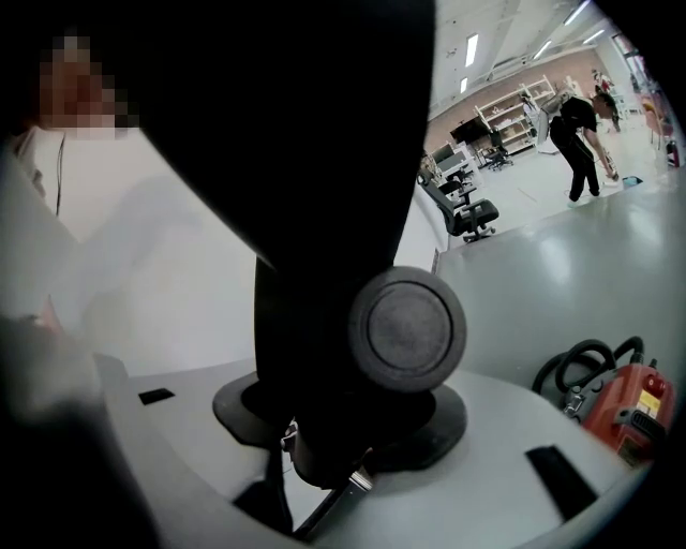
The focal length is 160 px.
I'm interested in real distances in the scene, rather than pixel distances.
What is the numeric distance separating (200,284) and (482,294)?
4.615 feet

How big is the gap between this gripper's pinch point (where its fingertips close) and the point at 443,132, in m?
7.097

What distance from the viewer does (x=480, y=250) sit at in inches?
46.27

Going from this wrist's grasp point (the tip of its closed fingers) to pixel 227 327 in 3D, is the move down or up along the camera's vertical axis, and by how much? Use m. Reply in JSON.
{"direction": "down", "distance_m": 0.104}

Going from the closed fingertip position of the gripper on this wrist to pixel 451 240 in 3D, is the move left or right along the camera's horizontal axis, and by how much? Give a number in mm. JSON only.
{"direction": "right", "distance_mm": 1528}

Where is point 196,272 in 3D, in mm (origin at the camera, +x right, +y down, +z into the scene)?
(-414, 4, 358)

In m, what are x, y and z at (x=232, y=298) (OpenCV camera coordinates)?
(-0.328, 0.079, 0.411)

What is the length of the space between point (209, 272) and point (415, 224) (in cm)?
148.2

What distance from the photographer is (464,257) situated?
126.3 centimetres

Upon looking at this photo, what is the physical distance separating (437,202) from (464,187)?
3.474m

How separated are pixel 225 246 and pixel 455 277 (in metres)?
1.476

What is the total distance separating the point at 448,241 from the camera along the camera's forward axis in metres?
2.036

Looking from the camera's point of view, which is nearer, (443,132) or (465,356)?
(465,356)

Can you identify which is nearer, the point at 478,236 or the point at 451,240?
the point at 478,236

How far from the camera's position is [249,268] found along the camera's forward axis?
46.1 centimetres

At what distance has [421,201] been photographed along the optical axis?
1745mm

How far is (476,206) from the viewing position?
4.170ft

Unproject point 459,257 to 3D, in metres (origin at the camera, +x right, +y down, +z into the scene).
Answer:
(1.050, -0.126, 1.322)

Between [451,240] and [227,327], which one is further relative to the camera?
[451,240]

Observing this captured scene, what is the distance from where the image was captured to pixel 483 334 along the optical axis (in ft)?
2.268

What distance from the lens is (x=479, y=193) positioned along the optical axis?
2.737 metres

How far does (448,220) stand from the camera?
1.551m

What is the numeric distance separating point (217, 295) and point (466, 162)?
468.3 cm

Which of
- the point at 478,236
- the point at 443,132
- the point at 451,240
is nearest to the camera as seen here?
the point at 478,236

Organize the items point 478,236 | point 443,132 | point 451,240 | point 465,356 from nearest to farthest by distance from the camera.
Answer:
1. point 465,356
2. point 478,236
3. point 451,240
4. point 443,132

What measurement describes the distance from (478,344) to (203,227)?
1276 mm

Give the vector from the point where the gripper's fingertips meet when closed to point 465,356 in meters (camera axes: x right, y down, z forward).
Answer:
(0.639, 0.395, 0.576)
